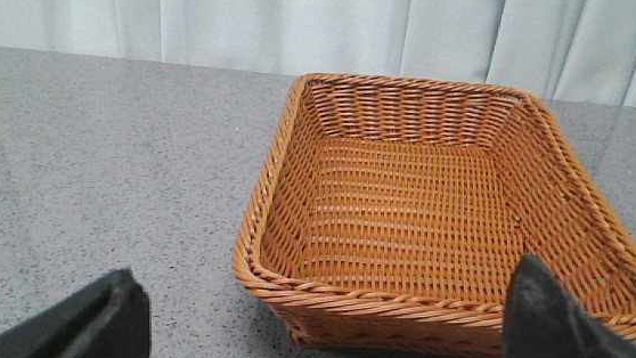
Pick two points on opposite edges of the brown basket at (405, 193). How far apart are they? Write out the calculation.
Real size ≈ 24.1 cm
Opposite edges: (248, 205), (624, 228)
Apparent size = √((624 - 248)² + (228 - 205)²) = 377 px
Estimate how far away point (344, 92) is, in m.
0.563
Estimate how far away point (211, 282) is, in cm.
38.4
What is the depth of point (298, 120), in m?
0.495
